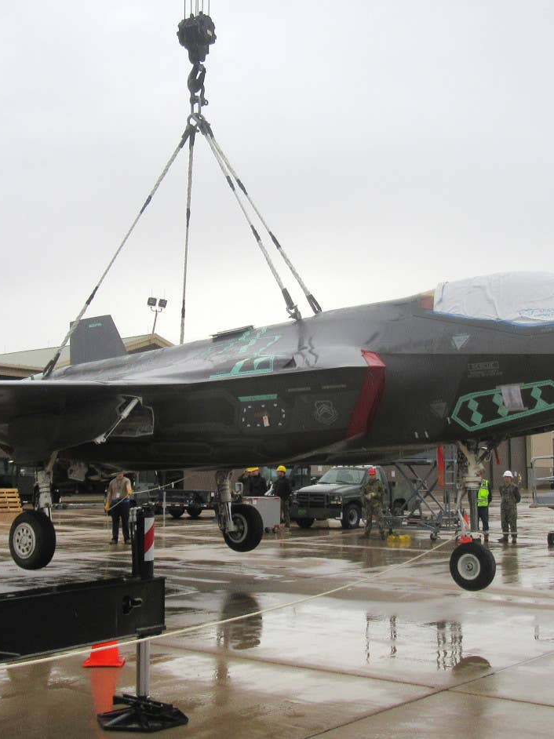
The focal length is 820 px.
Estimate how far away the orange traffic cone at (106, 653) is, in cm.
664.5
